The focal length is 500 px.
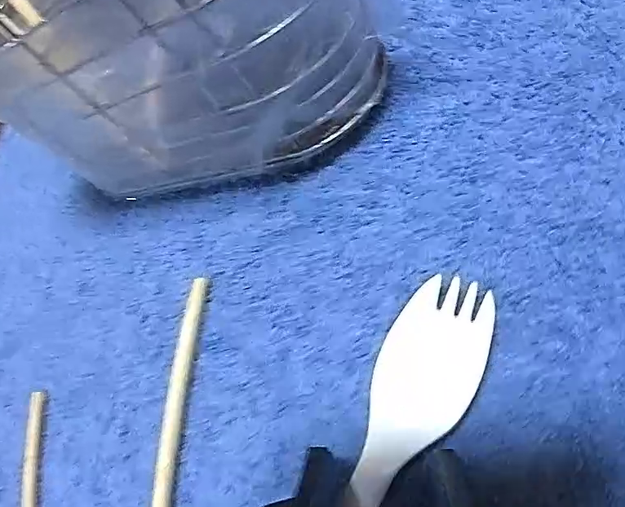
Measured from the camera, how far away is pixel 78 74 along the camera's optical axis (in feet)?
0.476

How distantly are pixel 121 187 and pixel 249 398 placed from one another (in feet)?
0.373

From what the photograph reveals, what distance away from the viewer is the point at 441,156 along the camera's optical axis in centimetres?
16.0

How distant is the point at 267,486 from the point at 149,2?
0.452 feet

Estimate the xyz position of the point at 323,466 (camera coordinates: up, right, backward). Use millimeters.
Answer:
(-48, 2, -108)

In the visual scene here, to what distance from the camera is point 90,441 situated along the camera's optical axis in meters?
0.168

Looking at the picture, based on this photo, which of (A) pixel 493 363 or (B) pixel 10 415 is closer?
(A) pixel 493 363

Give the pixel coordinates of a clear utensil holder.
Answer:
(205,55)

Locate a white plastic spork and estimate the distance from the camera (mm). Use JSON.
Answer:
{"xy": [417, 382], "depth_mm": 123}

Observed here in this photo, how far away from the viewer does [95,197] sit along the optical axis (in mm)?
232

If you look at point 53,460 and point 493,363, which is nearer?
point 493,363

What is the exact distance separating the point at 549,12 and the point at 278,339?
16.7 centimetres

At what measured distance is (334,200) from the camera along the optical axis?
16.9 cm

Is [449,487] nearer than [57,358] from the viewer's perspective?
Yes

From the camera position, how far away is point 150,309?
0.597 ft

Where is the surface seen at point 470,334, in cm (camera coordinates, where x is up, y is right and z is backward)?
(-2.0, 4.0, -12.3)

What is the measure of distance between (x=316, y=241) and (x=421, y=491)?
0.085 metres

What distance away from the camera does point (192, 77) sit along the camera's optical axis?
14.4cm

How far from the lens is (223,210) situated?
0.188 meters
